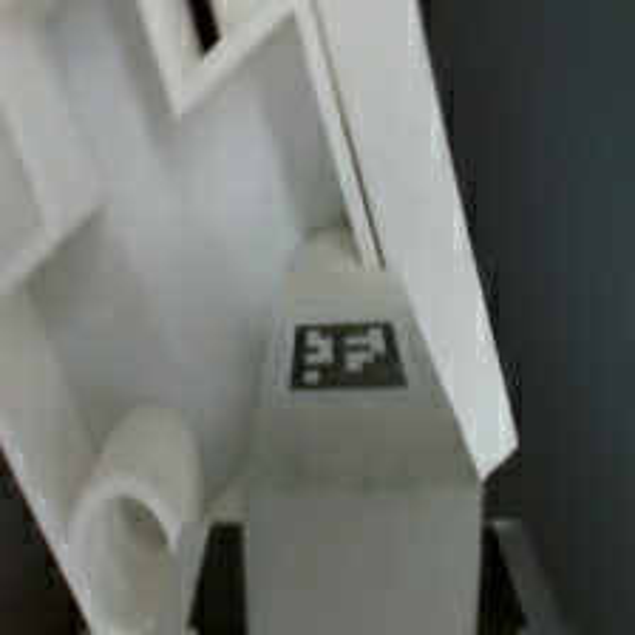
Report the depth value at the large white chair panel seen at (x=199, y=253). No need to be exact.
Estimated at 14 centimetres.
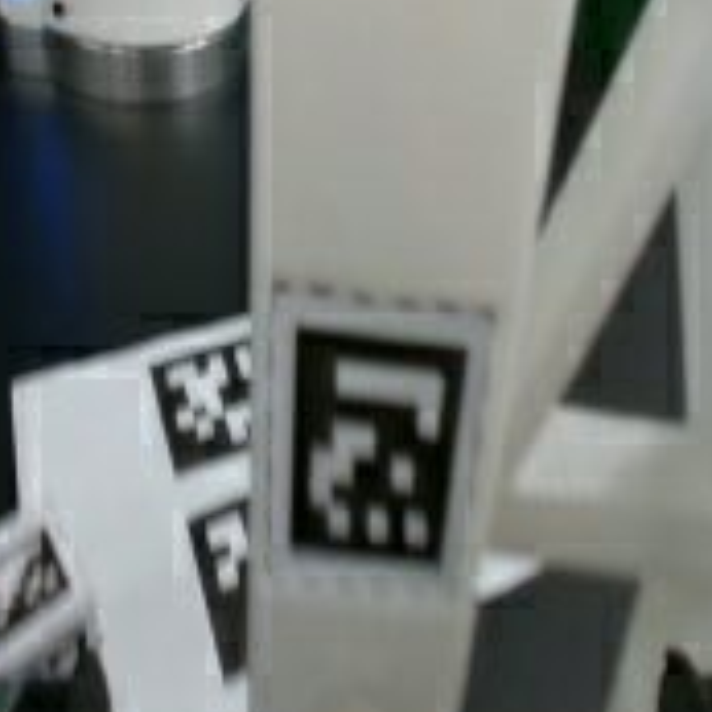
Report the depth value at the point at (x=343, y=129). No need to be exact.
Estimated at 7 centimetres.
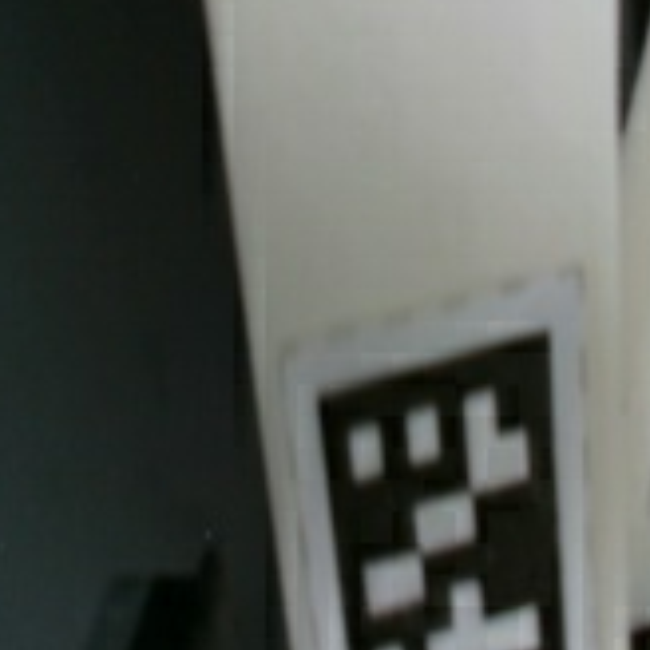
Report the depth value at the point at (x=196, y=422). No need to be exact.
Estimated at 19 centimetres.
